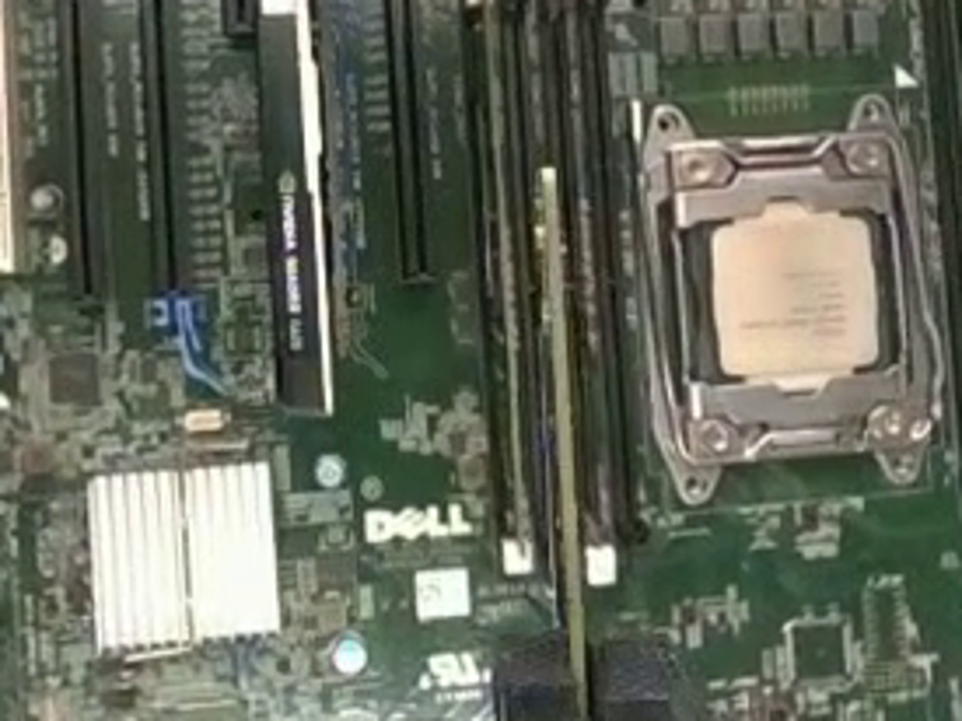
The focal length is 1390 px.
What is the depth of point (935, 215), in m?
0.372
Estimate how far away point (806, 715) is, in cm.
35.7
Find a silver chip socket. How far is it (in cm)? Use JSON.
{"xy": [788, 295], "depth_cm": 35.7}
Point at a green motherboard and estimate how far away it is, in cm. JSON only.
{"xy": [816, 589], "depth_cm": 36.0}
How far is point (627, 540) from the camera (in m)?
0.346
